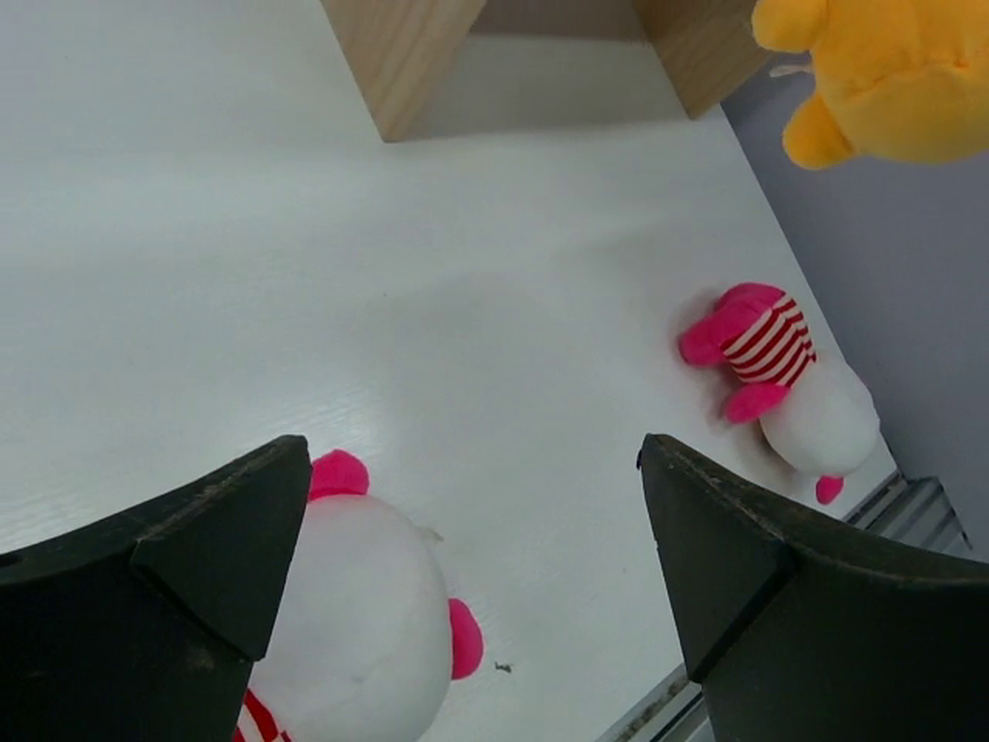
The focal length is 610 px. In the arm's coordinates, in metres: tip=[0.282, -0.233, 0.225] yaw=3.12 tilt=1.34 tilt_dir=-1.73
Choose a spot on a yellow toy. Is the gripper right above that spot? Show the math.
Yellow toy: at (901, 65)
Where the gripper would land: (321, 534)
Gap right in the image ~ 0.149 m
Gap up in the image ~ 0.156 m
Image right, in the arm's axes = (cos(yaw), sin(yaw)) = (cos(3.12), sin(3.12)) = (-1.000, 0.022)
Image up, in the arm's axes = (-sin(yaw), cos(yaw)) = (-0.022, -1.000)
Move = gap right * image right + gap up * image up = 0.149 * (-1.000, 0.022) + 0.156 * (-0.022, -1.000) = (-0.152, -0.153) m
Goal = tip + move = (0.282, -0.233) + (-0.152, -0.153) = (0.130, -0.386) m
Distance to move = sqrt((-0.152)**2 + (-0.153)**2) = 0.216 m
Lined up (within 0.02 m)? 0.216 >= 0.02, so no
